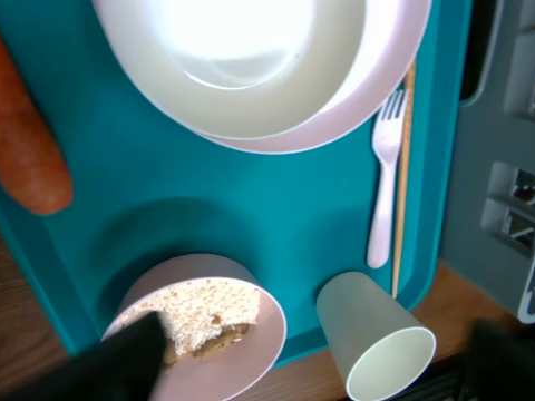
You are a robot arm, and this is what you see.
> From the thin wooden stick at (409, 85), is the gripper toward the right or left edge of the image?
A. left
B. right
A.
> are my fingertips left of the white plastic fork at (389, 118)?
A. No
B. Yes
B.
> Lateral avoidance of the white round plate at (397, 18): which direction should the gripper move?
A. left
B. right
A.
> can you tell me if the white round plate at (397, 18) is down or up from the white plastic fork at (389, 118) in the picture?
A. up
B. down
A.
